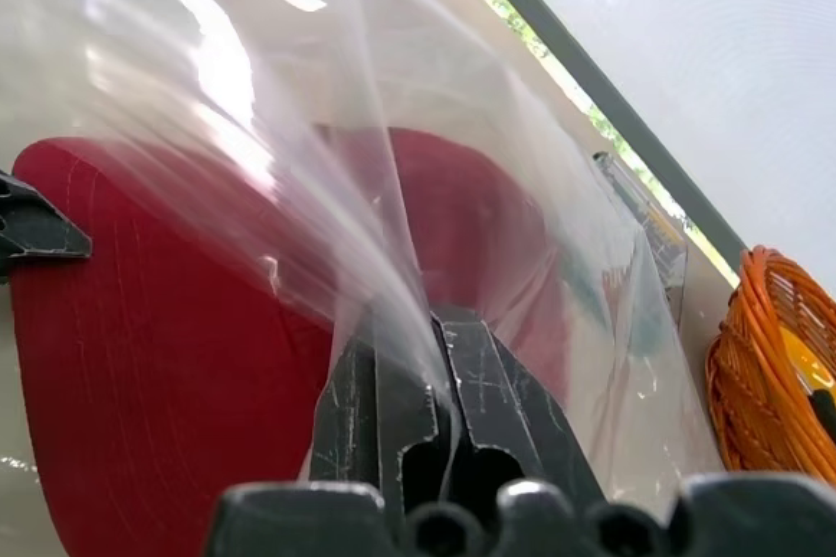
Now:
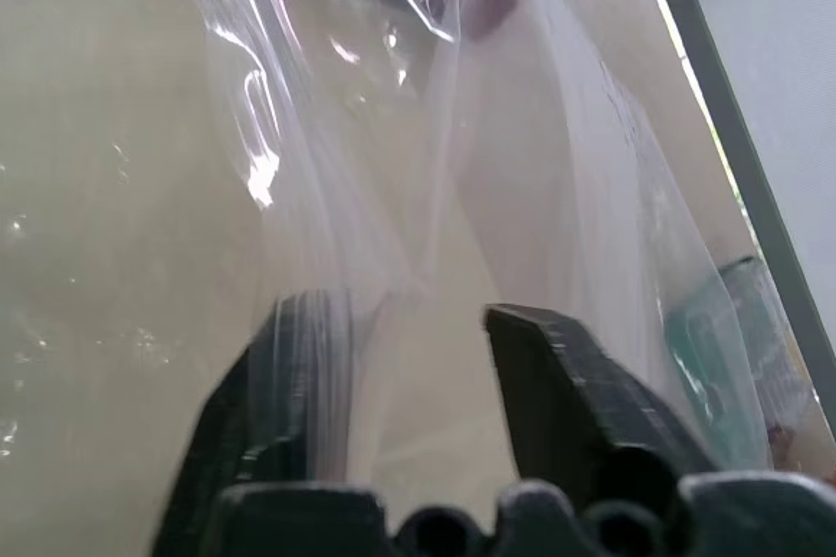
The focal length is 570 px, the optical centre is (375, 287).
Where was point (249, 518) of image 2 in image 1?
on the gripper
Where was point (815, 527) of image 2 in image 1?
on the gripper
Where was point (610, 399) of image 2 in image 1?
on the gripper
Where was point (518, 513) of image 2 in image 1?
on the gripper
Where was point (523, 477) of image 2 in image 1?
on the gripper
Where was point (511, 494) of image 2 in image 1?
on the gripper
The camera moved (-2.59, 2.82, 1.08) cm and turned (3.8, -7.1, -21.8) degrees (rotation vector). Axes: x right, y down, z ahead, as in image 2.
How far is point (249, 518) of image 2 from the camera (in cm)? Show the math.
Match in image 1: it moves with the camera, so can't triangulate
Depth ~ 5.7 cm
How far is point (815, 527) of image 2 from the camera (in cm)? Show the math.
Match in image 1: it moves with the camera, so can't triangulate
Depth ~ 5.3 cm
